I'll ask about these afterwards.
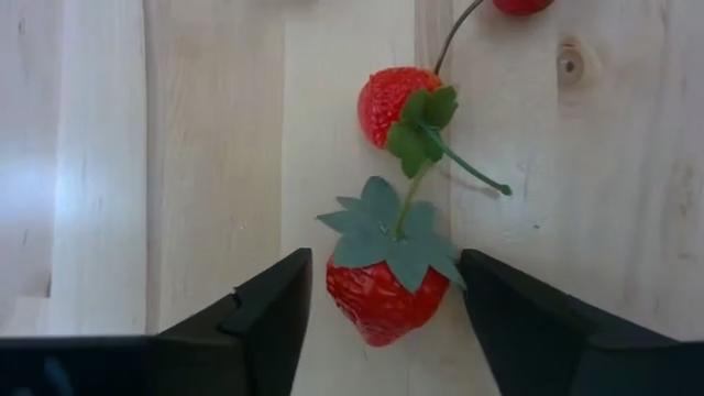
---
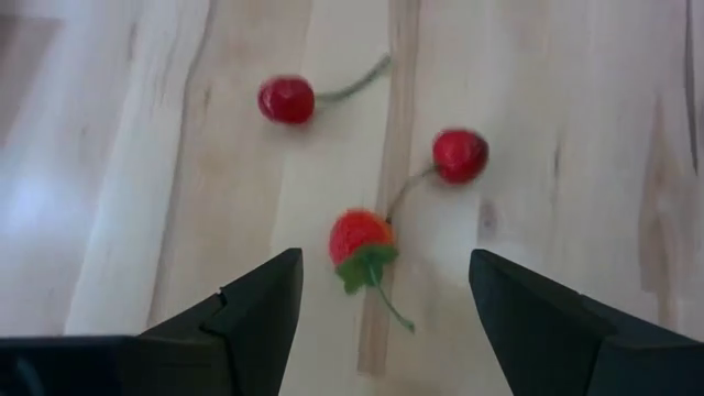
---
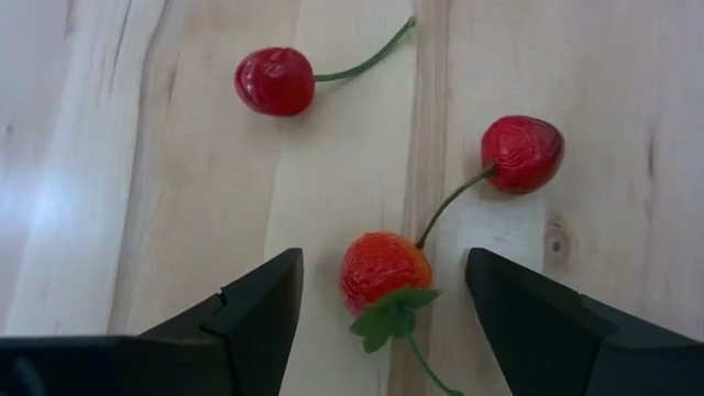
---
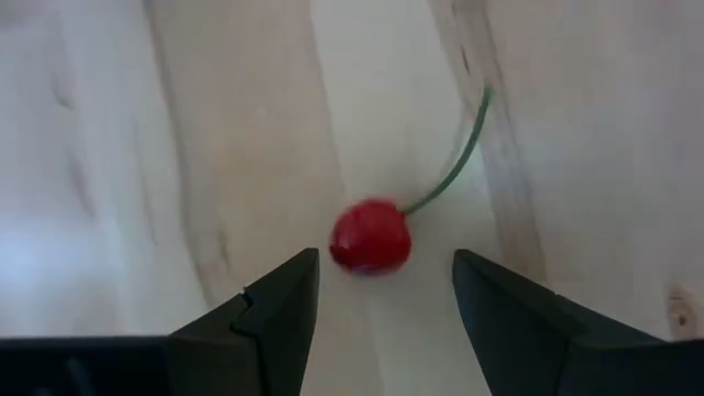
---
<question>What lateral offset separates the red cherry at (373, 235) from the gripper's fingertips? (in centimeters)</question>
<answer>left: 0.5</answer>
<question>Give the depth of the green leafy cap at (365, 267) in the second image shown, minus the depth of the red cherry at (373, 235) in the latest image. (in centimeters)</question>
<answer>3.9</answer>
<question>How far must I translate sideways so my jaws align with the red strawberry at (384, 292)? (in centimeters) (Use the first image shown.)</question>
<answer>left: 0.3</answer>
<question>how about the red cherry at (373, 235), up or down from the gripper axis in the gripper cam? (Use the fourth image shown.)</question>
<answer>up</answer>
